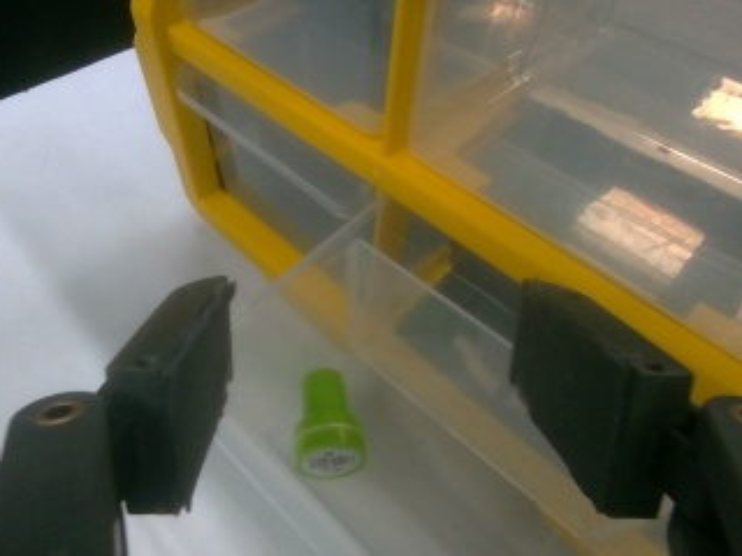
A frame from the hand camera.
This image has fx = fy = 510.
**What width must the gripper clear to close on the green cap? Answer in a sentence.**
It's about 2.1 cm across.

**what length is the green cap
Answer in a sentence.**
It comes to about 4.2 cm.

**From where this photo was taken, how far away is the green cap? Answer in a sentence.**
The depth is 18.3 cm.

